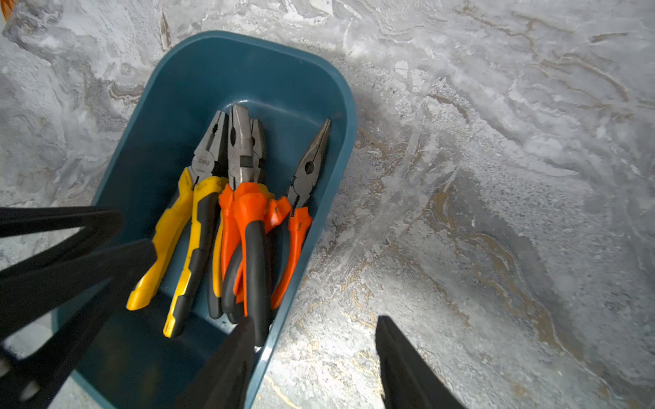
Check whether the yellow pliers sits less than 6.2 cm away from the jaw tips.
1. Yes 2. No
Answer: 2. No
